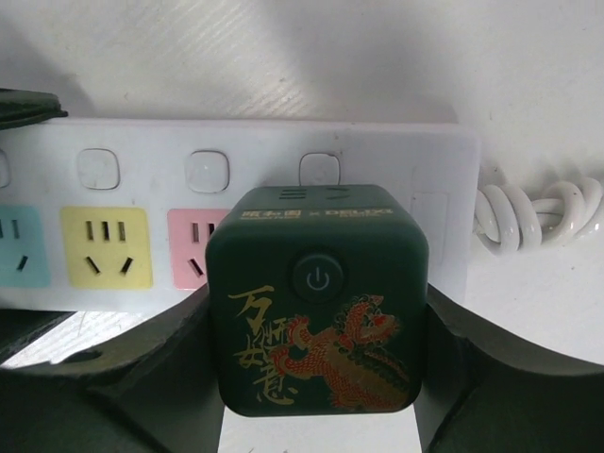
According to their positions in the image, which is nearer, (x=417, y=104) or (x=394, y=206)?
(x=394, y=206)

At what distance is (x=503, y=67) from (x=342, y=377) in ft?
0.45

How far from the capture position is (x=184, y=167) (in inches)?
5.39

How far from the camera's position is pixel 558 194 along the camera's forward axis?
0.17 m

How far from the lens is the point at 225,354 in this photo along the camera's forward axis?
0.10 metres

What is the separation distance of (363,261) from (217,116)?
0.11 m

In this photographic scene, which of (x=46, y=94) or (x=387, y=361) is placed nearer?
(x=387, y=361)

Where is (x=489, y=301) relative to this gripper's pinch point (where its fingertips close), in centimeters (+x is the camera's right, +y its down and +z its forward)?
(8.6, 1.9, 4.3)

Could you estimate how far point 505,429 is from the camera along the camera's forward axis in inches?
2.33

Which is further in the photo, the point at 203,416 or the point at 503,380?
the point at 203,416

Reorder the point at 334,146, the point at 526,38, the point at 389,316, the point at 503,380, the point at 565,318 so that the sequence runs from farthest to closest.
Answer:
the point at 565,318 > the point at 526,38 > the point at 334,146 > the point at 389,316 > the point at 503,380

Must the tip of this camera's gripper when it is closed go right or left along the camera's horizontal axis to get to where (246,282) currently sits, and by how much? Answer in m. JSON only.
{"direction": "left", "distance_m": 0.018}

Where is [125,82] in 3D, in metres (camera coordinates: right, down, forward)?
(-0.072, -0.059, 0.168)

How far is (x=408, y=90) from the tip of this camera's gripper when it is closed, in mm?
83

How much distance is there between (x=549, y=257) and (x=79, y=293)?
7.91 inches

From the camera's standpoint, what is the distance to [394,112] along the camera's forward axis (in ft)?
0.54

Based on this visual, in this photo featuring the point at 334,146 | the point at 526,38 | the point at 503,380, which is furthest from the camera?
the point at 526,38

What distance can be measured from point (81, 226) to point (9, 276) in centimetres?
3.6

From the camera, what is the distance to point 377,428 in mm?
218

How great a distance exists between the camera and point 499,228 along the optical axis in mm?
166

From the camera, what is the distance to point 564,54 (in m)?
0.16

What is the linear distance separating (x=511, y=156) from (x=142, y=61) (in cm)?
15.8

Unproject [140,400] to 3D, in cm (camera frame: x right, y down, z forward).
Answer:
(-2.6, 2.7, 6.5)

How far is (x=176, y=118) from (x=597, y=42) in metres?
0.17

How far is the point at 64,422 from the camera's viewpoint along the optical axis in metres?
0.05

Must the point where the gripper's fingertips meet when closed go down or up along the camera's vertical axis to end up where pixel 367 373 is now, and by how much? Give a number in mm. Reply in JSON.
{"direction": "down", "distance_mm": 19}

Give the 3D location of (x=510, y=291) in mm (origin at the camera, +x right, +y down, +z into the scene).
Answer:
(100, 31, 190)
